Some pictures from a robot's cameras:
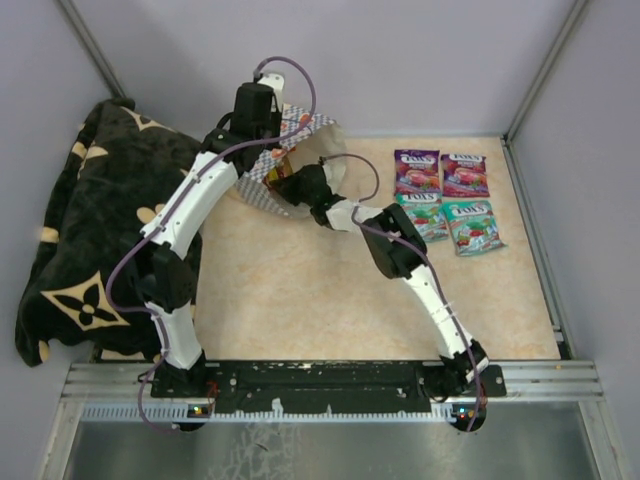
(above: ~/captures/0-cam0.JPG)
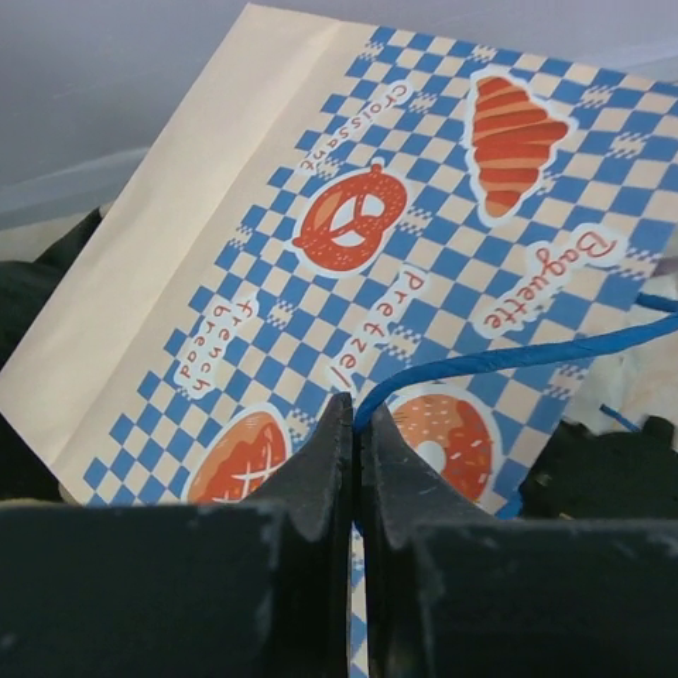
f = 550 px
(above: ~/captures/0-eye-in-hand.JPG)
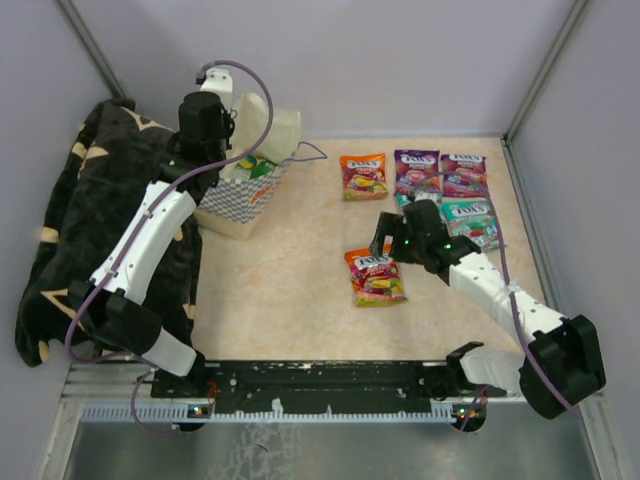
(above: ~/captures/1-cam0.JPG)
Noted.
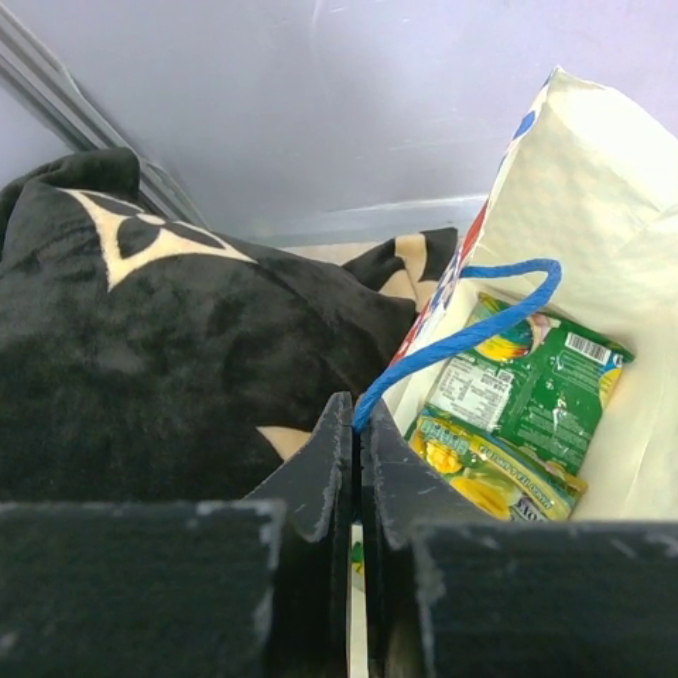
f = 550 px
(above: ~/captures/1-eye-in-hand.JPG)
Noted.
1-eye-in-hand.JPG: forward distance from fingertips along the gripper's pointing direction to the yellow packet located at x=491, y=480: 111 mm
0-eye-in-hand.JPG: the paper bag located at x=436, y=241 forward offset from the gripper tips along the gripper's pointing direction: 89 mm
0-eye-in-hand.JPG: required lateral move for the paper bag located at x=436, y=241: Right
